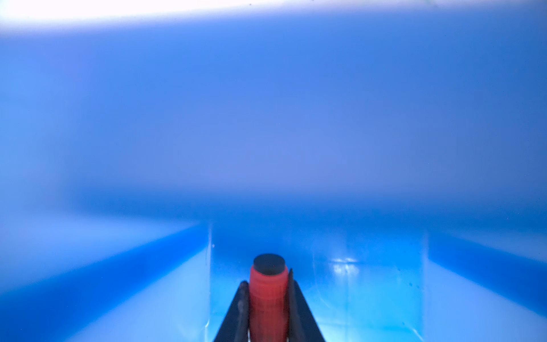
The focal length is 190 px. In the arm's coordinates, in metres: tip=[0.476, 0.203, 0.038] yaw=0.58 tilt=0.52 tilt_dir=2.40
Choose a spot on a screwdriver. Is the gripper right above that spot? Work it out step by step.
Screwdriver: at (268, 295)
Spot straight below the gripper: (266, 288)
Gap right in the image: about 0.002 m
Gap up in the image: about 0.006 m (measured in the arm's xy plane; from this camera angle, the point appears below the landing spot)
Image right, in the arm's axes = (cos(yaw), sin(yaw)) = (cos(0.58), sin(0.58)) = (0.836, 0.548)
Image up, in the arm's axes = (-sin(yaw), cos(yaw)) = (-0.548, 0.836)
Move = gap right * image right + gap up * image up = 0.002 * (0.836, 0.548) + 0.006 * (-0.548, 0.836) = (-0.002, 0.006) m
Goal = tip + move = (0.476, 0.203) + (-0.002, 0.006) = (0.474, 0.209) m
Length of the move = sqrt((-0.002)^2 + 0.006^2) = 0.006 m
Lined up (within 0.02 m)? 0.006 < 0.02, so yes
